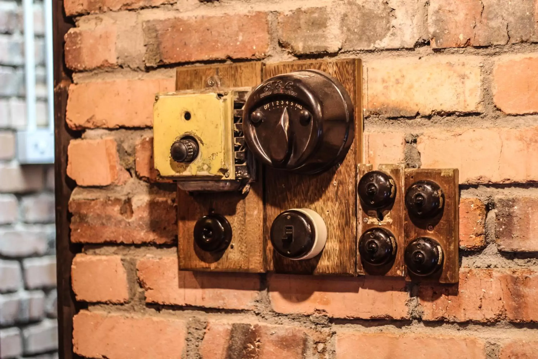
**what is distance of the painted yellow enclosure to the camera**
approx. 128 cm

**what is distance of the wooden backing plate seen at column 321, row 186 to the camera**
approx. 130 cm

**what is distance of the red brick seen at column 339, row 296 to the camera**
approx. 133 cm

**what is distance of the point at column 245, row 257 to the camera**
approx. 134 cm

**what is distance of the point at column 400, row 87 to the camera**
approx. 130 cm

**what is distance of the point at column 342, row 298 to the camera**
approx. 133 cm

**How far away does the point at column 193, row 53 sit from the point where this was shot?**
approx. 141 cm

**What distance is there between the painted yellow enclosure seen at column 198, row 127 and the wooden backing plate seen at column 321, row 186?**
approx. 20 cm

